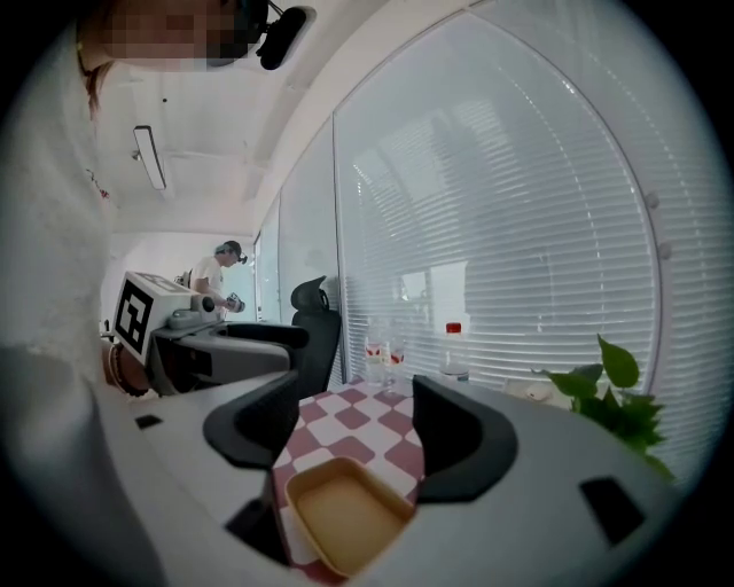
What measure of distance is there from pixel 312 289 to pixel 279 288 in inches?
39.40

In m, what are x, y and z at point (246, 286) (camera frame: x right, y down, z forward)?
(-2.330, -0.138, 3.105)

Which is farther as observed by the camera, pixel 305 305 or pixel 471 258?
pixel 305 305

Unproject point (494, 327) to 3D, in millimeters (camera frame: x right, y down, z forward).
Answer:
(340, 88, 376)

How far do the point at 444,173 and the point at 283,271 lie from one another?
1.49 metres

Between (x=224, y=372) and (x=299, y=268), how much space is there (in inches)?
48.15

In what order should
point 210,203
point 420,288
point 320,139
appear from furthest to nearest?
point 210,203 > point 320,139 > point 420,288

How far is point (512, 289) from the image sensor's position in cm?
34.4

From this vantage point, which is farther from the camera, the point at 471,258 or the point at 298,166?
the point at 298,166

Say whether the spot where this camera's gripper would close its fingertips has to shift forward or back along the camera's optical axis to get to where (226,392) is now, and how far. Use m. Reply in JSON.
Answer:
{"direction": "back", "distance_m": 0.053}

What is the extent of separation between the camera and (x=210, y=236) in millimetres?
2663

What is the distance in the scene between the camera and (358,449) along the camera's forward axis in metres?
0.27

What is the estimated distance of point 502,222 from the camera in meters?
0.35

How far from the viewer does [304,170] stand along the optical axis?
1195 millimetres

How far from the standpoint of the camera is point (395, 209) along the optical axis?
0.60 meters

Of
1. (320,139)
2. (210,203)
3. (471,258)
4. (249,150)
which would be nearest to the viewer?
(471,258)

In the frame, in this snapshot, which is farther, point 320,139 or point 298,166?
point 298,166

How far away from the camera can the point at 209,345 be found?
93mm

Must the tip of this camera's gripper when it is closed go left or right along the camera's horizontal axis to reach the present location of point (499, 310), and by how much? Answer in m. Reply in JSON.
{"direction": "right", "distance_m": 0.352}

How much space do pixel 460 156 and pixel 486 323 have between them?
492 mm

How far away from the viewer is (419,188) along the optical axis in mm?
517

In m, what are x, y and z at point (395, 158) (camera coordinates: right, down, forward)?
(0.129, -0.526, 0.574)

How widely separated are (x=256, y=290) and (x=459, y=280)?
11.726 ft

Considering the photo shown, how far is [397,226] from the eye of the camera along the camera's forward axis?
59.6 centimetres

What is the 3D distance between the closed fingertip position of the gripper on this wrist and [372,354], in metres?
0.45

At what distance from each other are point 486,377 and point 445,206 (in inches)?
19.79

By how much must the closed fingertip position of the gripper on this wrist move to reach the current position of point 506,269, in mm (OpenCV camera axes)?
(361, -109, 245)
